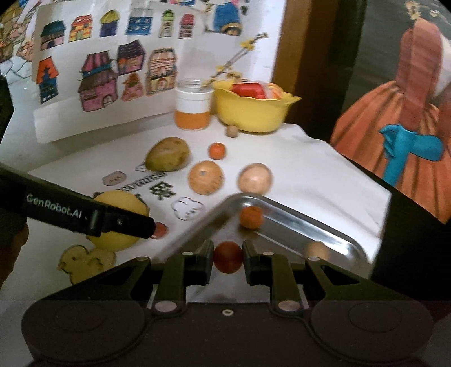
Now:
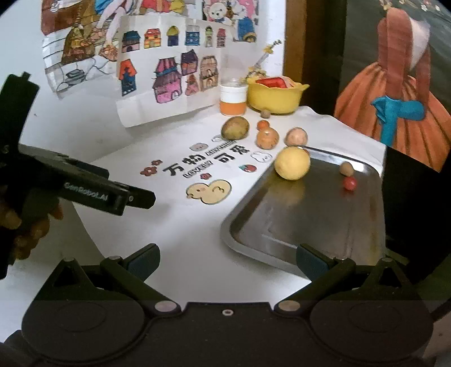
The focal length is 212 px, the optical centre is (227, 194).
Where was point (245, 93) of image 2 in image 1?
[208, 101]
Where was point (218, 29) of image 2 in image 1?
[182, 14]
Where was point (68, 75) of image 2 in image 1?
out of view
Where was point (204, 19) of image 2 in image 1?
[163, 1]
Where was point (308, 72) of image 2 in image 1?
[304, 81]
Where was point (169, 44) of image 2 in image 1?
[102, 34]
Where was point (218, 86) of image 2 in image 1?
[174, 89]
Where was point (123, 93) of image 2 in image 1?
[42, 100]
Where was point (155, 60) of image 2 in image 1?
[82, 56]
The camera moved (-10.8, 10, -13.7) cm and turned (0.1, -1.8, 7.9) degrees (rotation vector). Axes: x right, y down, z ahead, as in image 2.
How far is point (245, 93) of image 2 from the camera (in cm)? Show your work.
Match in image 1: (208, 101)
Lens distortion: too large to triangulate
Depth by eye ≈ 55.8 cm
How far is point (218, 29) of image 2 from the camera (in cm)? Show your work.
Match in image 1: (182, 14)
Lens distortion: too large to triangulate
Depth by eye ≈ 45.8 cm
